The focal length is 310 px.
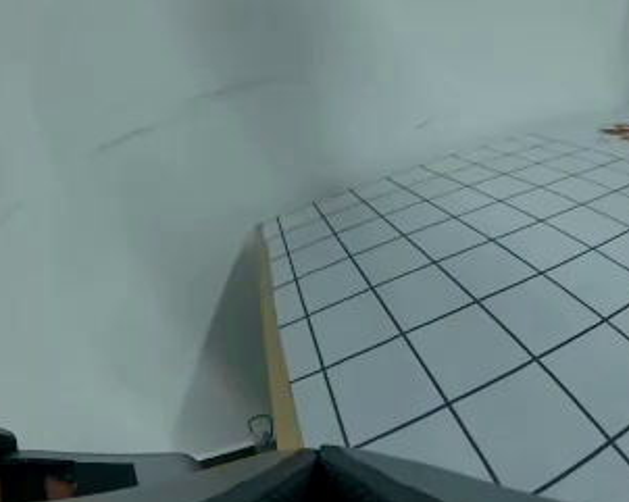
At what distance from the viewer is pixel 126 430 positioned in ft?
2.437

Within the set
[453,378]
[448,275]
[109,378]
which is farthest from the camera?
[109,378]

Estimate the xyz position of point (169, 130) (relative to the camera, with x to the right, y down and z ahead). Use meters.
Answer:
(-0.237, -0.202, 0.488)

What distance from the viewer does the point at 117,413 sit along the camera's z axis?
712 millimetres

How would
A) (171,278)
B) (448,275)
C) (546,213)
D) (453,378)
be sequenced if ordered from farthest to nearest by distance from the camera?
1. (171,278)
2. (546,213)
3. (448,275)
4. (453,378)

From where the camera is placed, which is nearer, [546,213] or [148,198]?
[546,213]

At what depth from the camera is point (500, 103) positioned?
0.546 meters

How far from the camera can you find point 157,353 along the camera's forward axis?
65.6cm

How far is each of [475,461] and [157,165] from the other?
0.575 meters

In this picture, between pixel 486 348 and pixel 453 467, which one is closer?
pixel 453 467

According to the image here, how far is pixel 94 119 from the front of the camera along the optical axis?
457mm

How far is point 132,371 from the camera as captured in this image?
0.665m

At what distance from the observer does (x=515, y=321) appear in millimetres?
194

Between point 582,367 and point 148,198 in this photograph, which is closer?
point 582,367

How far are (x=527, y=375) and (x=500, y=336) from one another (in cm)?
3.6

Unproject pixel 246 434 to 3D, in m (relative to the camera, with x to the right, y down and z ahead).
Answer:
(-0.202, 0.526, 0.809)

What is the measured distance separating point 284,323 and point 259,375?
20.10 inches

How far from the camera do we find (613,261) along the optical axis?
20.4 centimetres

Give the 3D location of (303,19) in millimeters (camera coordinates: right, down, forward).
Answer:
(-20, -366, 450)

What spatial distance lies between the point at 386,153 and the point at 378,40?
19.3 cm

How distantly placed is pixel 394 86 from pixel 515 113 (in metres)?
0.271

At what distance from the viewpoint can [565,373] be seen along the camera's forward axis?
147 mm

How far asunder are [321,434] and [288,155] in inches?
18.07
